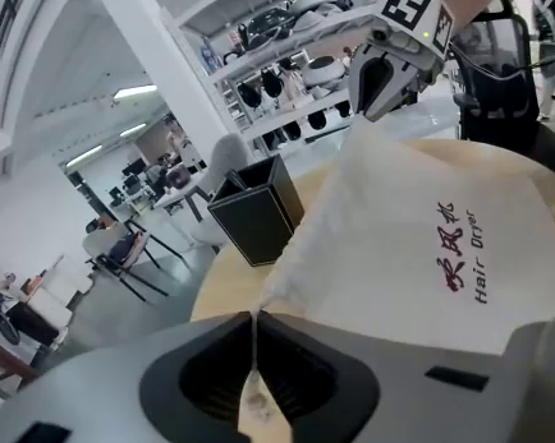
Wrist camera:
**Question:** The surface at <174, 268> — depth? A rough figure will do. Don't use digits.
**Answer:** Six feet

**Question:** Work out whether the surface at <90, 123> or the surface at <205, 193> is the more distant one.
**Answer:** The surface at <90, 123>

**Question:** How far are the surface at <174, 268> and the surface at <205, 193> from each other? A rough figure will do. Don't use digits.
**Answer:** Three feet

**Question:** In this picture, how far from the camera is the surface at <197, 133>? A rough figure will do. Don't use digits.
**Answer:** Four feet

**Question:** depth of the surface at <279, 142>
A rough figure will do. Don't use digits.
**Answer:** Six feet

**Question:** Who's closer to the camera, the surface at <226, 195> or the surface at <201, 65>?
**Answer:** The surface at <226, 195>

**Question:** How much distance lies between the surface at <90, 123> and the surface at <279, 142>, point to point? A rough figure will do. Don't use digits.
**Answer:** Fifteen feet

